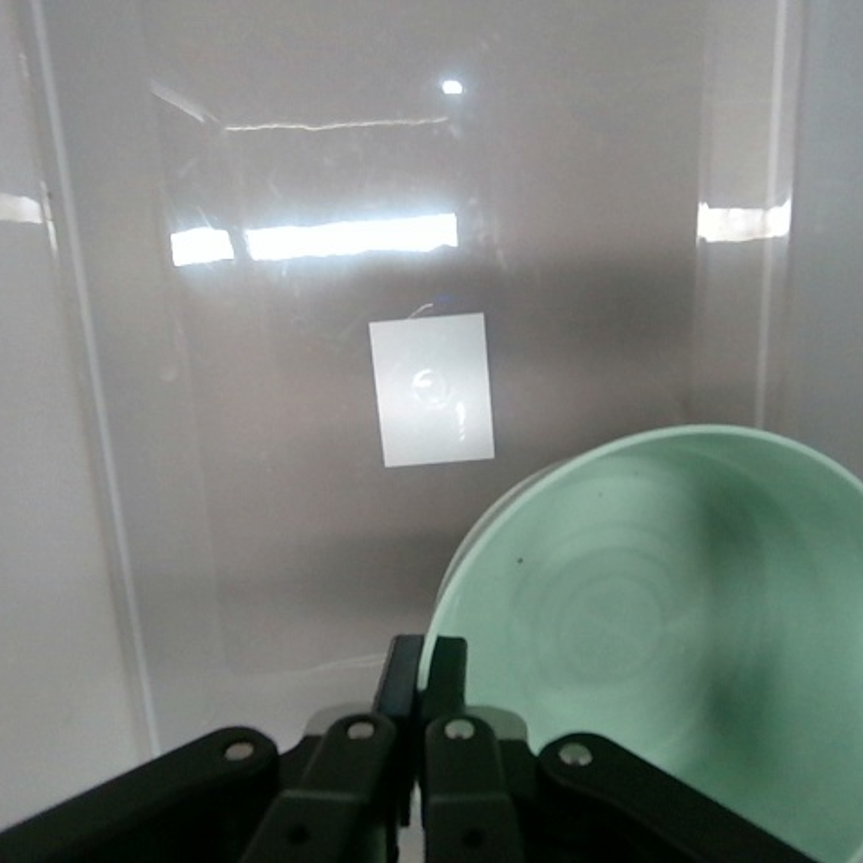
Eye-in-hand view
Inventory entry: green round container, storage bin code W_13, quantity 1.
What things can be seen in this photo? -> A green round container, a white rectangular piece, a black gripper and a shiny greyish surface are in view.
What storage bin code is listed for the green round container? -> The listed storage bin code is W_13.
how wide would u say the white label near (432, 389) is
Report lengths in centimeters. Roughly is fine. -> 4 centimeters
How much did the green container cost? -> The photo can't show what the green container cost.
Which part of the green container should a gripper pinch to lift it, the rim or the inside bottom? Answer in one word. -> Rim
